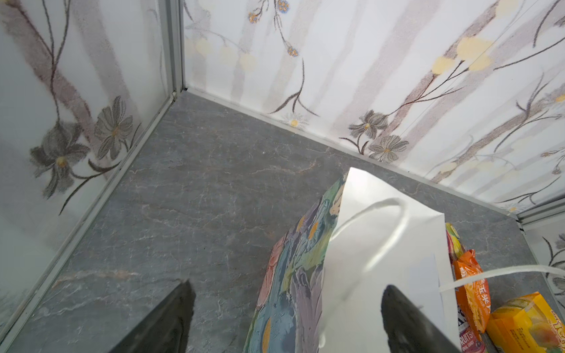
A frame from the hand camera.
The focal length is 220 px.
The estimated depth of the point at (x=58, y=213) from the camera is 343 millimeters.
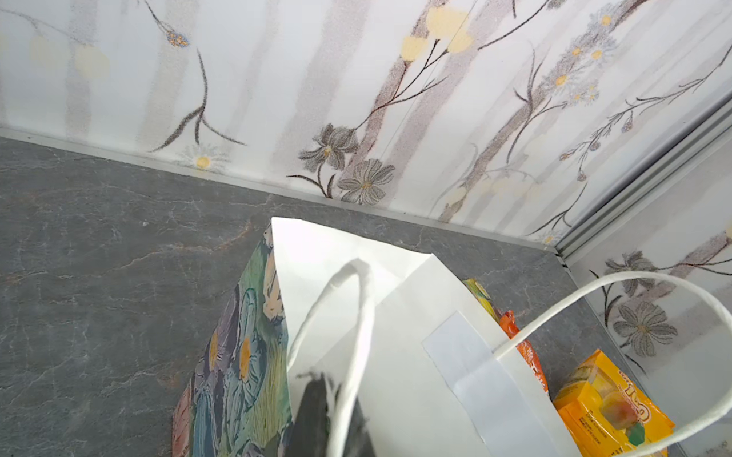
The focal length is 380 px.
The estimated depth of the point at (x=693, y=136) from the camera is 808 millimeters.
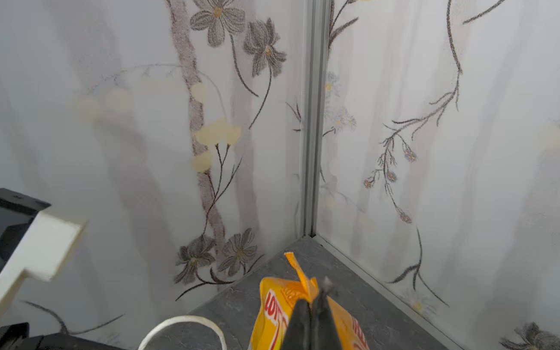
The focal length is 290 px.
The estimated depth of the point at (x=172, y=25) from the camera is 421 millimeters.
